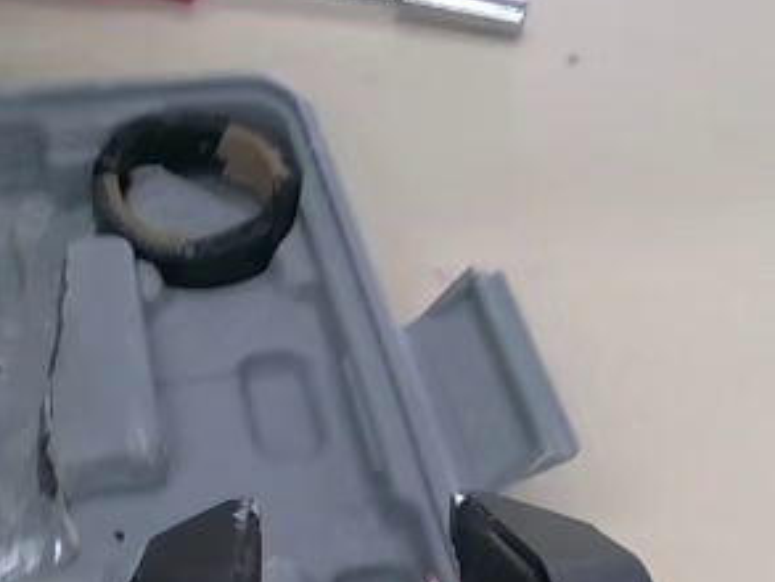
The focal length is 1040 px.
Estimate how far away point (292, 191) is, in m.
0.224
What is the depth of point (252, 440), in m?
0.195
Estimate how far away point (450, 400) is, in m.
0.194
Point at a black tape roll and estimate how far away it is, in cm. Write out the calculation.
Position in the image: (194, 144)
Endpoints: (108, 140), (275, 247)
Size in pixels = √((275 − 108)² + (247 − 140)²) = 198 px
Real size ≈ 4.5 cm
Depth = focal length × real size / size in pixels = 1040 × 4.5 / 198 = 23.6 cm
